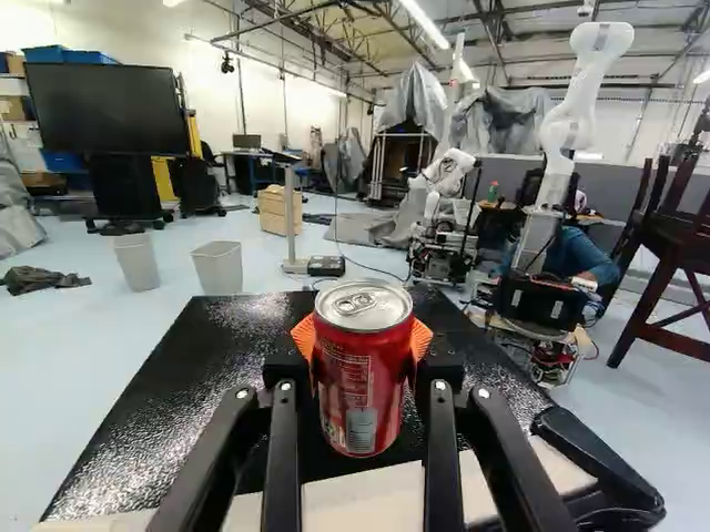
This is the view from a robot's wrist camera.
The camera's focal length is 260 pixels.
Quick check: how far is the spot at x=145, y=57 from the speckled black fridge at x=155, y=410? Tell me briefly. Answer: I'd say 6.94 metres.
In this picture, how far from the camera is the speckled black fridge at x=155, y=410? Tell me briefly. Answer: 0.26 metres.
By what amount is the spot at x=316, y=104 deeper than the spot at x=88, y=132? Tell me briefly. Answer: Approximately 4.84 metres.
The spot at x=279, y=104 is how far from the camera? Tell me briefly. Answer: About 6.74 metres.
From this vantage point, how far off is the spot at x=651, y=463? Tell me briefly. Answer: 1.03 metres or so.
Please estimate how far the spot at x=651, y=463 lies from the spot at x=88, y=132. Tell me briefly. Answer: Just about 5.02 metres.
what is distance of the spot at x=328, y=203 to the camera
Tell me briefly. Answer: Estimated at 6.21 metres.
